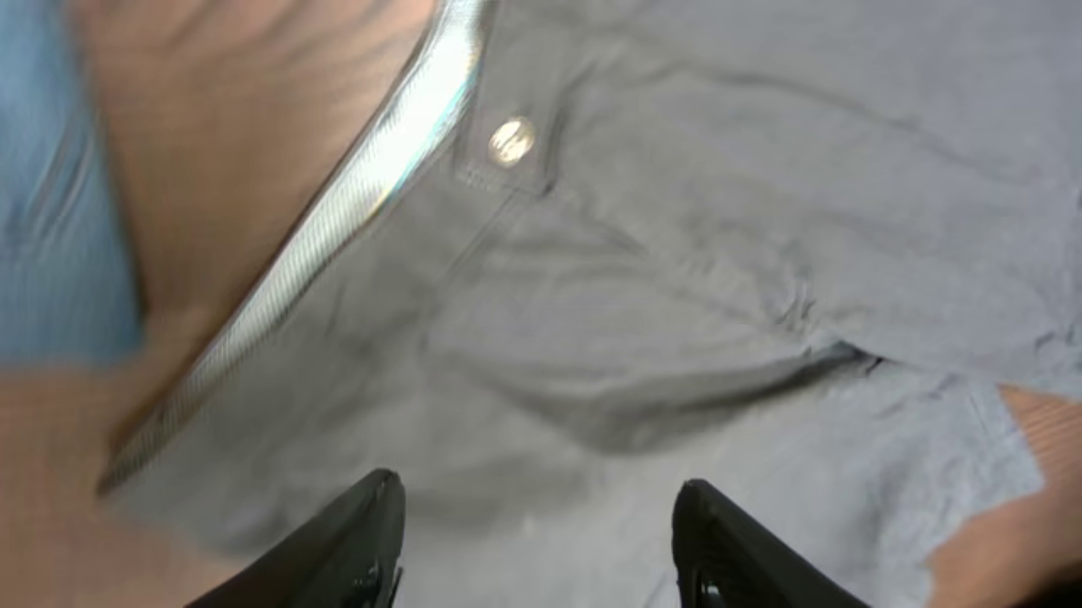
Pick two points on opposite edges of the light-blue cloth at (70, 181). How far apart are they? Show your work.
True span: about 10.8 cm
Edges: (70, 39), (70, 362)
Apparent span = 362 - 39 = 323 px
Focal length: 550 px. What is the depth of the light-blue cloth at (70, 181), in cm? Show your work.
Depth = focal length * true span / apparent span = 550 * 10.8 / 323 = 18.4 cm
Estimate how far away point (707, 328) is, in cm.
30.6
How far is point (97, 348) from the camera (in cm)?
19.4
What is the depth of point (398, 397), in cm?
25.9
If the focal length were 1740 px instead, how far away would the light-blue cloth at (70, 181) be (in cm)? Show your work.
Depth = focal length * true span / apparent span = 1740 * 10.8 / 323 = 58.2 cm
